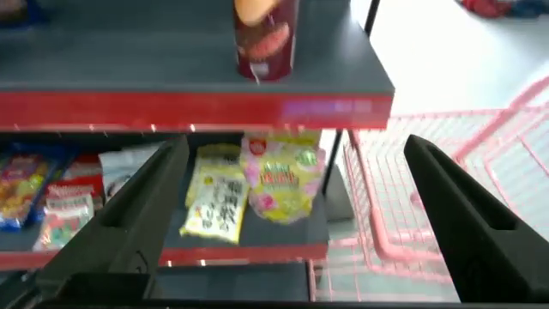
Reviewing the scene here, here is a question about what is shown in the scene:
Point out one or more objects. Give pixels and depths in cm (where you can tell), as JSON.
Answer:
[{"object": "maroon can", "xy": [267, 39], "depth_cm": 27.0}, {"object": "pink wire cart", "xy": [396, 251]}]

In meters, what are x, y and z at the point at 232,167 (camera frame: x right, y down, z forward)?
(-0.104, 0.035, 0.729)

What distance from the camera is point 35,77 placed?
30.4 centimetres

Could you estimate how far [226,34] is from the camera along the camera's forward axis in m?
0.39

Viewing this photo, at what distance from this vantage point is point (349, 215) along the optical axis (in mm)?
1170

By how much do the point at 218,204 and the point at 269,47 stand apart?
18.03 inches

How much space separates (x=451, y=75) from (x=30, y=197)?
8.317 ft

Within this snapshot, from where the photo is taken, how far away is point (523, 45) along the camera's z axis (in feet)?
8.12

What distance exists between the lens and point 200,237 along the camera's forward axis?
24.63 inches

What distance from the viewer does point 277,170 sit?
57.3 centimetres

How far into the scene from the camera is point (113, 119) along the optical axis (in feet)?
1.00

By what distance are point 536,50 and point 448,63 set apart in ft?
3.07

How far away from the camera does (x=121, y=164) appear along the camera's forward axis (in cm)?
68.7

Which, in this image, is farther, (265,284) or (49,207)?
(265,284)

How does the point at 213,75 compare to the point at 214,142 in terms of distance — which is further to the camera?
the point at 214,142

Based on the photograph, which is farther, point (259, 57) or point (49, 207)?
point (49, 207)

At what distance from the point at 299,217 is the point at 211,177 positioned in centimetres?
23.8

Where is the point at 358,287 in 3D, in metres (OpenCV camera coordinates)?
(0.311, 0.476, 1.000)
